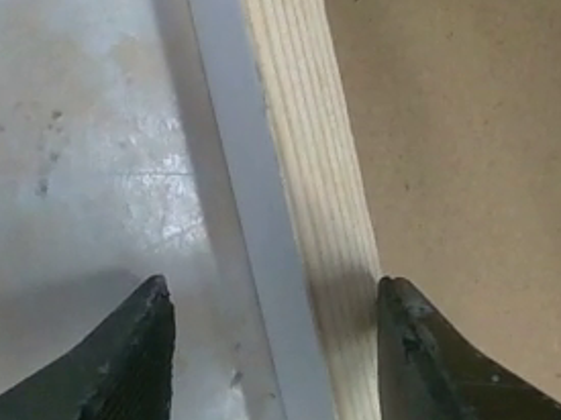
If you measured straight from the spot at pixel (415,186) to the spot at pixel (237,184) with a ruler, what would you get?

My estimate is 40 millimetres.

Next: depth of the spot at pixel (531,160) minus depth of the spot at pixel (237,184).

Depth difference is 32 millimetres.

Is the spot at pixel (421,113) in excess of 80 millimetres from the lens? True or false?

True

What distance separates the spot at pixel (421,113) from the spot at pixel (511,43)?

About 28 millimetres, straight-line.

Guess how far the spot at pixel (396,27) is from the lens.

I'd say 173 millimetres.

what is distance between the spot at pixel (396,27) and the spot at pixel (219,255)

About 57 millimetres apart.

Range to the spot at pixel (219,255)?

161 millimetres.

